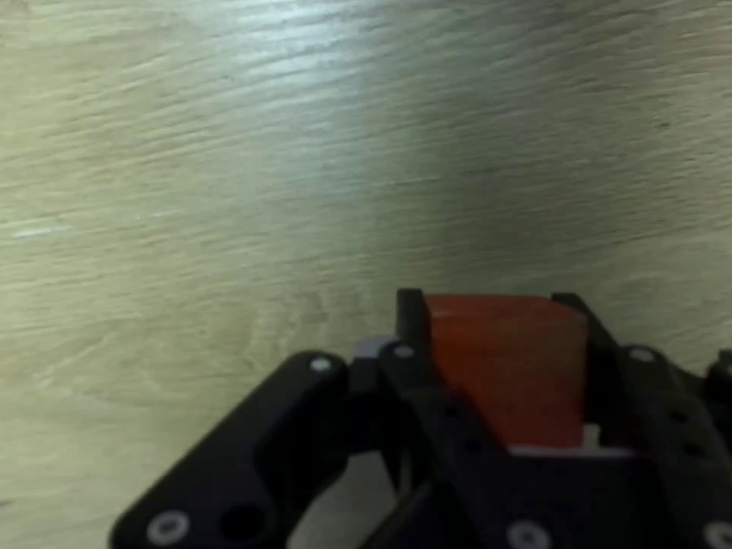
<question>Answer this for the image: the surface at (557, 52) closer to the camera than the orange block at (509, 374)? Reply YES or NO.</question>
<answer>NO.</answer>
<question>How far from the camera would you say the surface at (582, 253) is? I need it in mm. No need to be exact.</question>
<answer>224</answer>
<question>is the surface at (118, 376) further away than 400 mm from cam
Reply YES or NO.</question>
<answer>NO.</answer>
